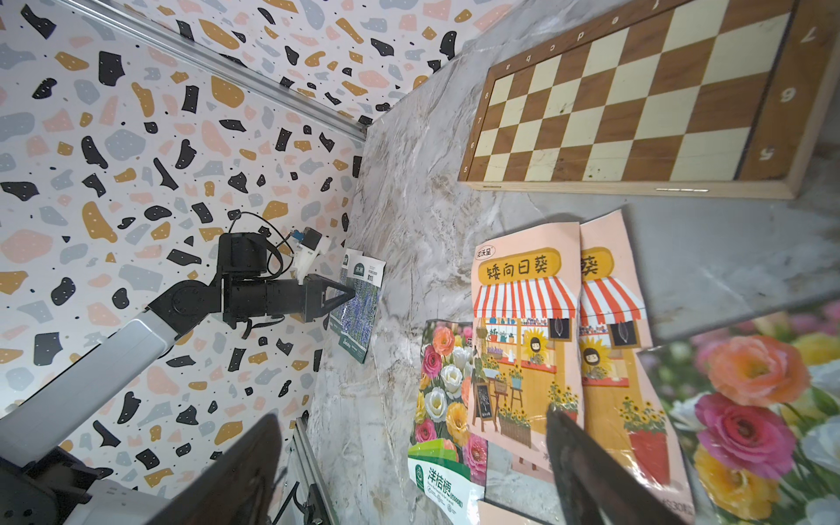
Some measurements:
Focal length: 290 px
Write the position of the flower packet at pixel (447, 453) relative to the camera as x, y, z, in millimeters, using the axes x forward, y left, z up.
303, -35, -185
